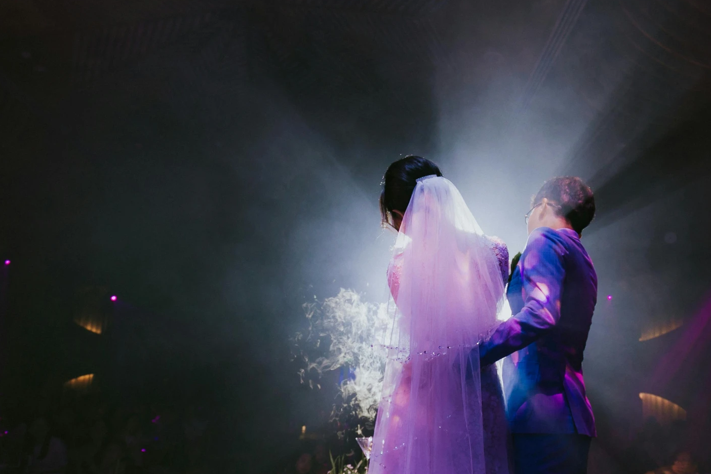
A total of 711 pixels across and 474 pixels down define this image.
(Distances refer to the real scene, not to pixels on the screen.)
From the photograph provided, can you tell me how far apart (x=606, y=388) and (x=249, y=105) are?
768cm

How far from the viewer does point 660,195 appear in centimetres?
623

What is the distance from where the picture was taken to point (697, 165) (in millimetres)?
5063

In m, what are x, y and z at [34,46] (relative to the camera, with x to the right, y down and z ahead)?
(-2.52, -1.51, 5.16)

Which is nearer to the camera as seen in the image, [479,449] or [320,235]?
[479,449]

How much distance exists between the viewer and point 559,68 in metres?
4.39

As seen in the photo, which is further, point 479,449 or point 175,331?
point 175,331

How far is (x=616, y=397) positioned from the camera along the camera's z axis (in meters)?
9.60

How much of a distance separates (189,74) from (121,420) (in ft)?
23.0

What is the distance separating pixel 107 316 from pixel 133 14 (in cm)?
1061

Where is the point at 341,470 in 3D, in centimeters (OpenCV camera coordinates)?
(-7, 121, 292)

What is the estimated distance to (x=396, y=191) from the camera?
212cm

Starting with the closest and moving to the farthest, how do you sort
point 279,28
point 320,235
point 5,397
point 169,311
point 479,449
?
point 479,449 → point 279,28 → point 320,235 → point 5,397 → point 169,311

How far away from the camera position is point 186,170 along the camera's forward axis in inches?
297

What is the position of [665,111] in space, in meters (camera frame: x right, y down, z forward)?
(2.46, -1.00, 4.24)

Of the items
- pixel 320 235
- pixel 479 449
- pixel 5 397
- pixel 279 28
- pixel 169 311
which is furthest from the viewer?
pixel 169 311

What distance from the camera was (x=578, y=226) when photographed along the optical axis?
2.05m

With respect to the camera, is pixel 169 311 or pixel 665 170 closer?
pixel 665 170

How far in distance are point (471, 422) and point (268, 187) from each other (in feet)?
20.9

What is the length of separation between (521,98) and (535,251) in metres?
3.47

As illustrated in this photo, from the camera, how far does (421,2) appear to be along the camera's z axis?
419 cm

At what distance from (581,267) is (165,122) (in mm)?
5396

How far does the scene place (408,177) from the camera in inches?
83.8
